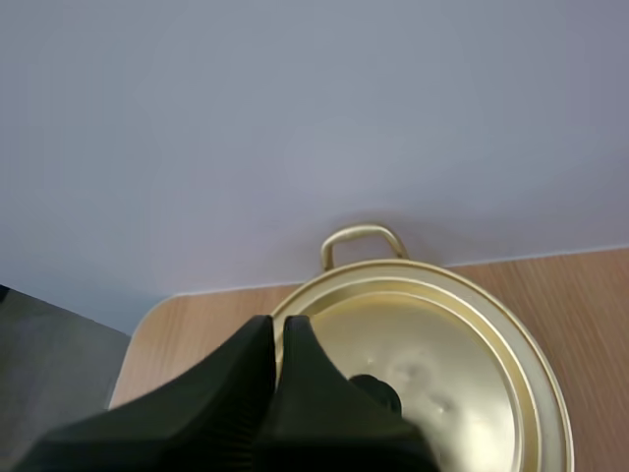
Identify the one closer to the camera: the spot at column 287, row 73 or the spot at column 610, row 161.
spot at column 287, row 73
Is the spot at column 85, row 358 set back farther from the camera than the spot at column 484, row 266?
yes
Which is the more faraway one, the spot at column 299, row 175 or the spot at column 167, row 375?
spot at column 167, row 375
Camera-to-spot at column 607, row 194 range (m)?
0.227
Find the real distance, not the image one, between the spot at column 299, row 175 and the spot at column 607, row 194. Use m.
0.185
